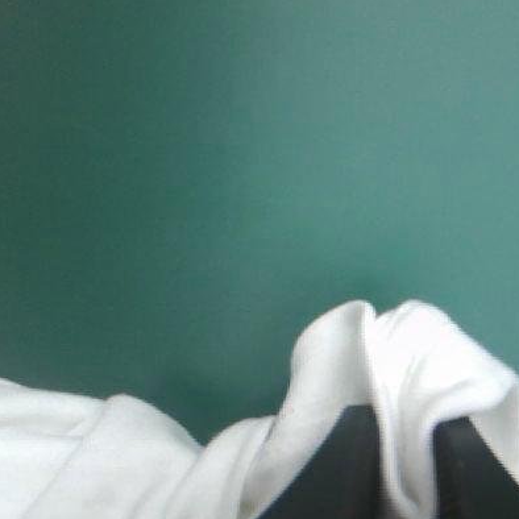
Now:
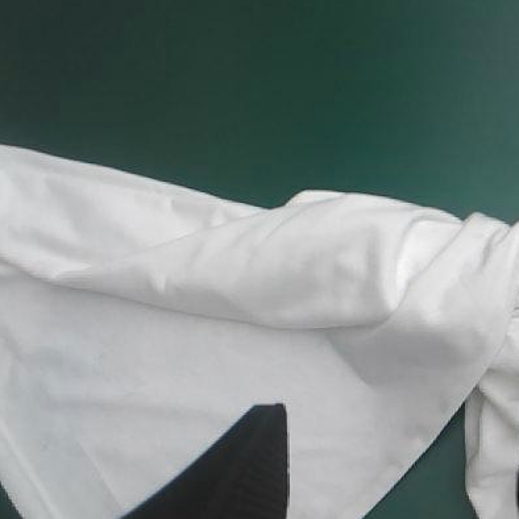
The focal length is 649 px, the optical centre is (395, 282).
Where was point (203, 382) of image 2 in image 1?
out of view
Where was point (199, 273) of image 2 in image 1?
out of view
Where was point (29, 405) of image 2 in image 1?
out of view
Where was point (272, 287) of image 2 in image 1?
out of view
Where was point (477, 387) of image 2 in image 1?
out of view
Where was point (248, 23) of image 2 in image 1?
out of view
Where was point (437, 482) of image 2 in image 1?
out of view
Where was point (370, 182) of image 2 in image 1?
out of view
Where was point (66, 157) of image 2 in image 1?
out of view
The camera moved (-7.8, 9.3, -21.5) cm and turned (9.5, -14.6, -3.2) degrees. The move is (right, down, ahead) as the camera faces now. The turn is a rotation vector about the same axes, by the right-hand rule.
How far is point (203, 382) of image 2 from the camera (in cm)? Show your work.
Match in image 1: out of view, so can't triangulate
Estimated depth ~ 41.1 cm
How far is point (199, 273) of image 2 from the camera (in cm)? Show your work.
Match in image 1: out of view, so can't triangulate
Estimated depth ~ 41.8 cm
